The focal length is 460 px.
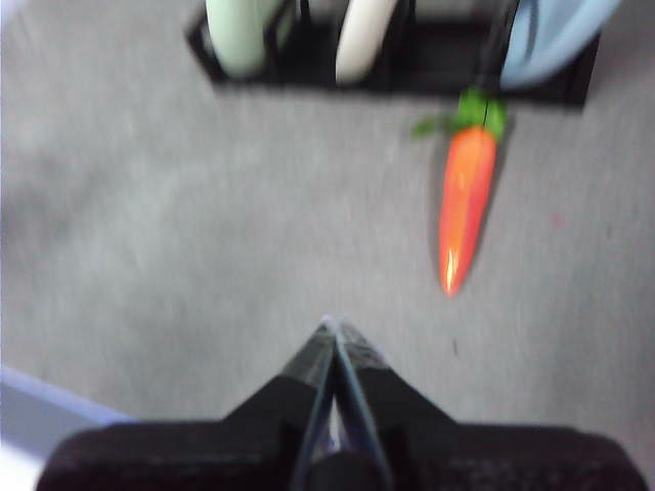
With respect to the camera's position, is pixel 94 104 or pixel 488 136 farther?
pixel 94 104

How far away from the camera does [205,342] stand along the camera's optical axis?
386mm

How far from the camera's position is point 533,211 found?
1.227 ft

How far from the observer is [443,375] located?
12.96 inches

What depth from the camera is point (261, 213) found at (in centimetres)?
43.8

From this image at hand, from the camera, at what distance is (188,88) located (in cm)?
55.9

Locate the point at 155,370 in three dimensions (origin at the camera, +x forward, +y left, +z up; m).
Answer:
(0.384, 0.150, -0.105)

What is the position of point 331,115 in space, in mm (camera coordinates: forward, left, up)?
(482, 5, 135)

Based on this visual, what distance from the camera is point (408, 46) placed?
19.26 inches

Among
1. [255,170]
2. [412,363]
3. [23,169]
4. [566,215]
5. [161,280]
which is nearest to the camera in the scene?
[412,363]

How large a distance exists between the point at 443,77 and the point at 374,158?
4.21 inches

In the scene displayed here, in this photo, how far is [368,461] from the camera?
79 millimetres

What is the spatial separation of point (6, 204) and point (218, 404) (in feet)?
1.24

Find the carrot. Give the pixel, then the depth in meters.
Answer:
(467,201), 0.361 meters

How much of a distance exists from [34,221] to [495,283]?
18.86 inches

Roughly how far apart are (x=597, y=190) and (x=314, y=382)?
35.4 cm

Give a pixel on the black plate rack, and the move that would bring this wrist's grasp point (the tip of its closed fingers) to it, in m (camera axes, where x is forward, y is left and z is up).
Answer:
(307, 75), offset (0.359, 0.030, 0.206)

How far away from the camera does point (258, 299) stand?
1.291 ft

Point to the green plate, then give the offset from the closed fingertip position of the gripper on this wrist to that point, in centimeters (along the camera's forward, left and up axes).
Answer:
(243, 31), offset (29.6, 8.6, 22.4)
